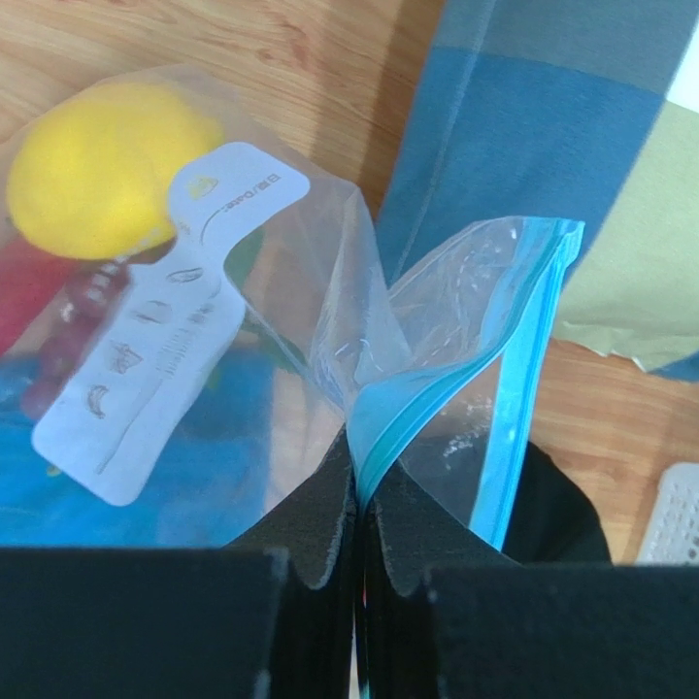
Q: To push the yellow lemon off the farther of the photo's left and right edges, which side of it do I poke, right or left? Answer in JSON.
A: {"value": "left"}
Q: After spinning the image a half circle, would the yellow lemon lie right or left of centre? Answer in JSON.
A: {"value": "right"}
